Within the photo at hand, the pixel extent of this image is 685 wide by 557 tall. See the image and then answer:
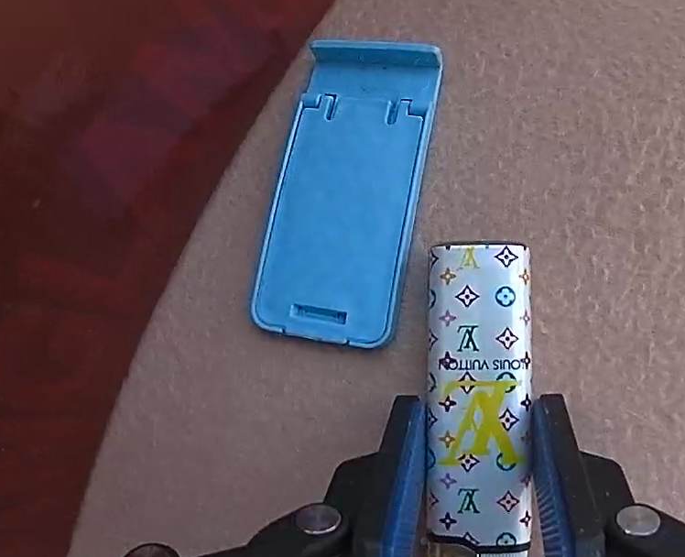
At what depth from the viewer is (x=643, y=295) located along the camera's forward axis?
11.8 centimetres

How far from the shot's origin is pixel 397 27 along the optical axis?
0.487 ft

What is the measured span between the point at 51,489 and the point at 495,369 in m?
0.123

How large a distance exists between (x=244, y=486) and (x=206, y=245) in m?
0.063

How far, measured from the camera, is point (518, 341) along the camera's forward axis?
11.4 centimetres

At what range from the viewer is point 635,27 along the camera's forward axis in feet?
0.427

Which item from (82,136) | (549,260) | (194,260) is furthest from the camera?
(194,260)

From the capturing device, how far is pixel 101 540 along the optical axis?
0.481 feet

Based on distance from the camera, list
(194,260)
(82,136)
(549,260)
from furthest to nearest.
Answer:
(194,260), (549,260), (82,136)

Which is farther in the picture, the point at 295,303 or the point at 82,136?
the point at 295,303

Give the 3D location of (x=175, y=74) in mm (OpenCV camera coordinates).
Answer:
(-39, -44, 117)

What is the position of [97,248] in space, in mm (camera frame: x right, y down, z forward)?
(-57, -6, 121)

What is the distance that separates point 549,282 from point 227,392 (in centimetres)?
8.5

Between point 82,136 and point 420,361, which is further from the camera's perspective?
point 420,361

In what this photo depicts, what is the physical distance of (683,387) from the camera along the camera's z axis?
112 millimetres

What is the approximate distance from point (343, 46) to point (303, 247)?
0.055 meters

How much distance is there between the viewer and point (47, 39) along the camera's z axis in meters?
0.084

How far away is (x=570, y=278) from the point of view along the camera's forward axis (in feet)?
0.406

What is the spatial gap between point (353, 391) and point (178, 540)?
0.220 ft

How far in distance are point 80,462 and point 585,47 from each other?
0.595 ft

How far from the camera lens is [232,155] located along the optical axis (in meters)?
0.151

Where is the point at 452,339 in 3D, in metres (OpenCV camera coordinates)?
(0.023, 0.013, 0.117)

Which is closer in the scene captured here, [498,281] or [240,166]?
[498,281]
